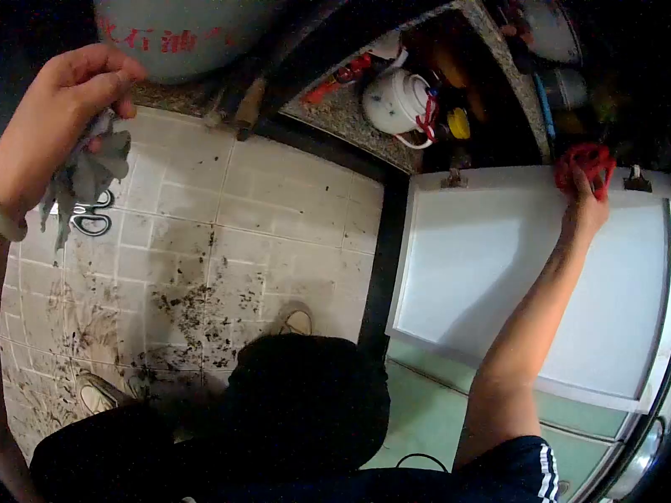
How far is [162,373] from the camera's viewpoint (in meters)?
0.380

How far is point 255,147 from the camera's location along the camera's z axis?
46.5 centimetres

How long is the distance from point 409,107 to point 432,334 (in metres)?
0.420

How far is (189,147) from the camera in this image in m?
0.381

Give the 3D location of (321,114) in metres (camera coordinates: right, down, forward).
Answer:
(-0.021, -0.229, 0.385)

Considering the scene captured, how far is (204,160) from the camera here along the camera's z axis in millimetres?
403

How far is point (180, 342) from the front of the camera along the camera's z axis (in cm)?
40.3

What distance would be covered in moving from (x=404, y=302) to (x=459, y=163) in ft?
1.018

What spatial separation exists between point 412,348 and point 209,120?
60.1 cm

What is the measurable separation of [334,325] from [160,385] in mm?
432

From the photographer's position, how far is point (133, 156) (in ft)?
1.042

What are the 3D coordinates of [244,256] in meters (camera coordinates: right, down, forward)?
(-0.176, 0.009, 0.476)

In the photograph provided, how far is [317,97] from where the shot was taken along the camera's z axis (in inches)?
14.62

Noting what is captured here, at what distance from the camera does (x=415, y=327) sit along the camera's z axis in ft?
1.639

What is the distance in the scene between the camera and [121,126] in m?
0.293

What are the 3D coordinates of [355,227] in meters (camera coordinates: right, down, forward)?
(0.048, -0.057, 0.624)

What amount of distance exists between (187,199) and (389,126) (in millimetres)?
382
